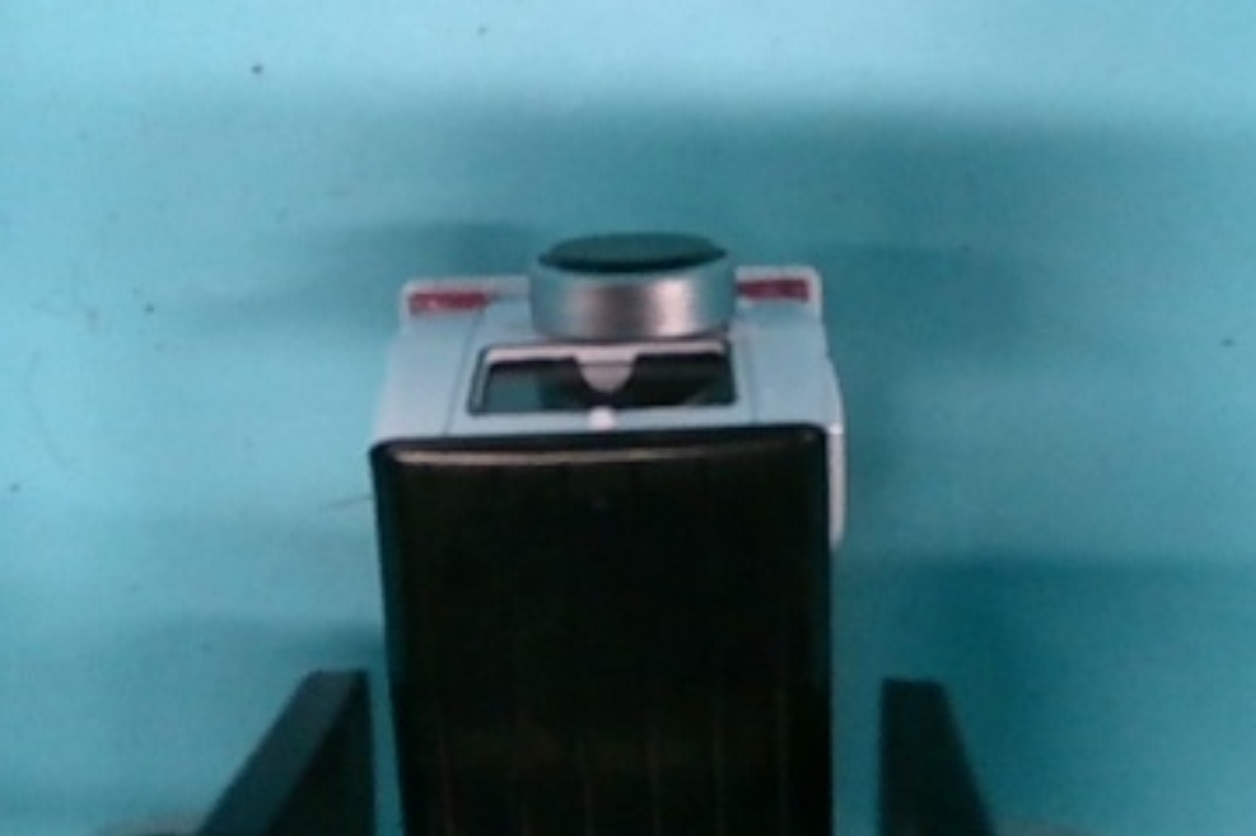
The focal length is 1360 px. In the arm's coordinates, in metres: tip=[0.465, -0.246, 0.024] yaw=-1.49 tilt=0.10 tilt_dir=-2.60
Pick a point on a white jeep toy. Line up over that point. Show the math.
White jeep toy: pixel (610, 729)
Going straight down, the gripper lands at: (633, 750)
Gap right in the image ≈ -0.002 m
Gap up in the image ≈ 0.018 m
Image right, in the arm's axes = (cos(yaw), sin(yaw)) = (cos(-1.49), sin(-1.49)) = (0.081, -0.997)
Image up, in the arm's axes = (-sin(yaw), cos(yaw)) = (0.997, 0.081)
Move = gap right · image right + gap up · image up = -0.002 · (0.081, -0.997) + 0.018 · (0.997, 0.081) = (0.018, 0.003) m
Goal = tip + move = (0.465, -0.246) + (0.018, 0.003) = (0.483, -0.243) m
Distance to move = √(0.018² + 0.003²) = 0.018 m
Lined up already (within 0.02 m)? 0.018 < 0.02, so yes
